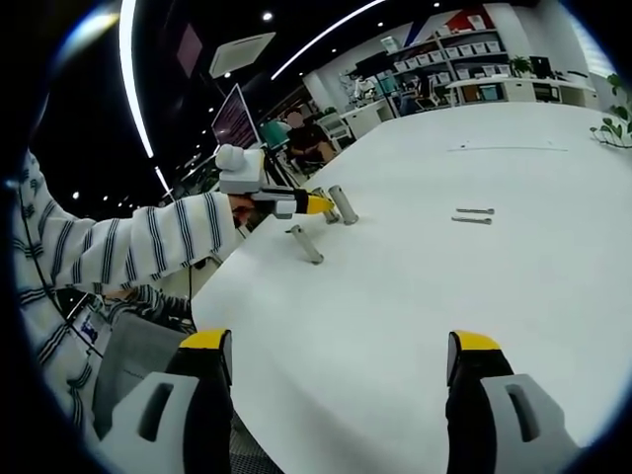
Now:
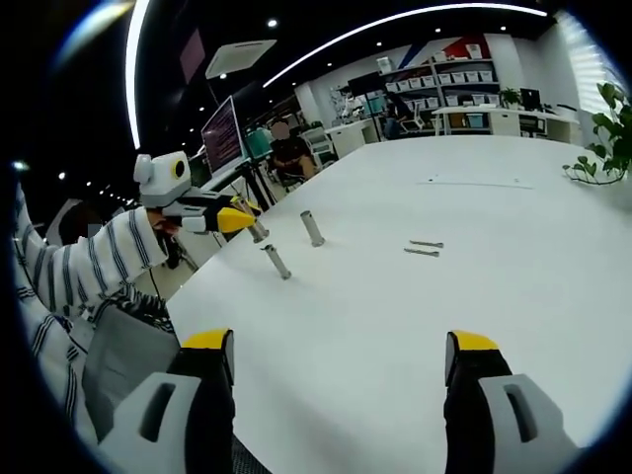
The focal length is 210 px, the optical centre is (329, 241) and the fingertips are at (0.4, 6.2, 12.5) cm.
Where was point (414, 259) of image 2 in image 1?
[463, 229]
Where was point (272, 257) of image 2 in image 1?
[300, 239]
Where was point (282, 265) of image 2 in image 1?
[313, 248]
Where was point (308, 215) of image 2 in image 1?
[337, 190]
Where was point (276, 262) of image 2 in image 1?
[305, 245]
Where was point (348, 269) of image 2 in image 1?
[389, 245]
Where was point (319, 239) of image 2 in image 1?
[352, 216]
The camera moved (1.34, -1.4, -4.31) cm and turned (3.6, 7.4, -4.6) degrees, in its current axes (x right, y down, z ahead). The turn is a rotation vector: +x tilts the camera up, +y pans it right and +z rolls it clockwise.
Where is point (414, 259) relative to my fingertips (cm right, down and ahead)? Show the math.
Match in image 1: (463, 229)
Lens distortion: too large to triangulate
Depth by eye ≈ 26.8 cm
Right of the camera ≈ 11.7 cm
Down from the camera ≈ 2.5 cm
From the fingertips = (right, down, depth) - fingertips = (11.7, 2.5, 26.8) - (0.4, 6.2, 12.5) = (11.3, -3.7, 14.3) cm
If I closed now, would that point be between the fingertips? no
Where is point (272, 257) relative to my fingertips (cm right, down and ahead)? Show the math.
Match in image 1: (300, 239)
Lens distortion: small
Corrected for the turn = (300, 239) rotated by (-3.6, -7.4, 4.6) degrees = (271, 249)
Disparity in y = 249 - 257 = -8 px, too small to triangulate
Depth by eye ≈ 31.2 cm
Right of the camera ≈ -8.7 cm
Down from the camera ≈ 2.4 cm
From the fingertips = (right, down, depth) - fingertips = (-8.7, 2.4, 31.2) - (0.4, 6.2, 12.5) = (-9.1, -3.8, 18.7) cm
If I closed now, would that point be between the fingertips? no
